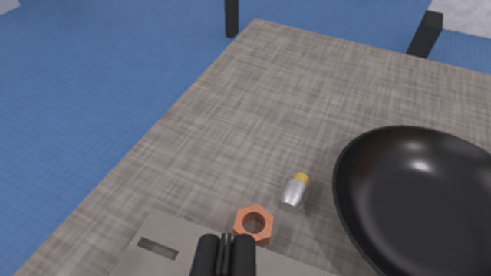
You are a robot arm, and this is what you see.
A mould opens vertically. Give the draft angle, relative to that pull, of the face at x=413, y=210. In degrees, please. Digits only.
90
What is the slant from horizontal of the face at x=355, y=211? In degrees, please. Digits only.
33
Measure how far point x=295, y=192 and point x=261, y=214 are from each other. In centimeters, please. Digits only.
3.7
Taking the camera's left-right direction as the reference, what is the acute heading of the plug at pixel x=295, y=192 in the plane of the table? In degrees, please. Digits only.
62
